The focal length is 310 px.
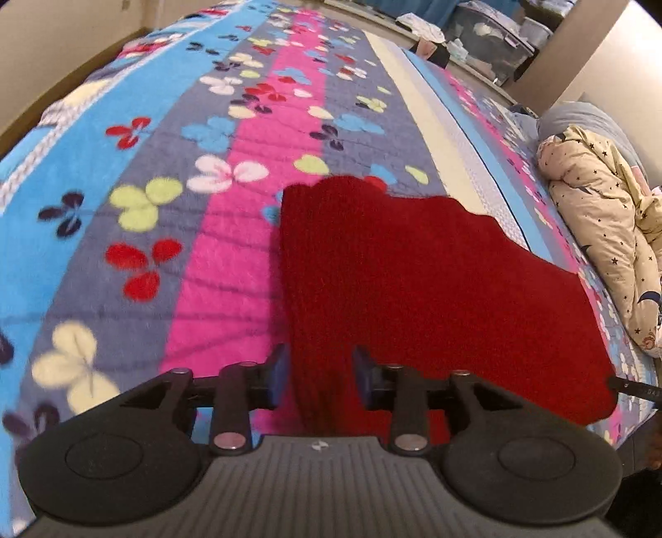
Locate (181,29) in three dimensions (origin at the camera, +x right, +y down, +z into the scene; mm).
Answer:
(-323, -566, 476)

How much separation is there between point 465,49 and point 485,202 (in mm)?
1953

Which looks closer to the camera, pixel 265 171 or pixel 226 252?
pixel 226 252

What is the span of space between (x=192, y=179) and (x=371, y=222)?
0.172 m

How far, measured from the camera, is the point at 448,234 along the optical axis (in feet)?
1.035

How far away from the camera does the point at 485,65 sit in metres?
1.600

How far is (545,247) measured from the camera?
527 mm

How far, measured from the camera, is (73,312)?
0.533 feet

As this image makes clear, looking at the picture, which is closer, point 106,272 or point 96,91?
point 106,272

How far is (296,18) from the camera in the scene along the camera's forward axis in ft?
2.726

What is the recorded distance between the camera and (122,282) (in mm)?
190

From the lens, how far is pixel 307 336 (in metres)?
0.198

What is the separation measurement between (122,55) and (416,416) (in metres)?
0.655

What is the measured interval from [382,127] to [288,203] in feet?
1.071

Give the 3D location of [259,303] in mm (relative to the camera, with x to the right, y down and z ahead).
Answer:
(-47, 20, 227)

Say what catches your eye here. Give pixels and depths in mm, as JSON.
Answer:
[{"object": "striped flowered blanket", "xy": [215, 257], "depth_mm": 233}, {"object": "red knitted garment", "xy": [414, 268], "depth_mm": 258}]

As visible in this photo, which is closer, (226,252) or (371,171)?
(226,252)

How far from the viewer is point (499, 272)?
1.051 feet
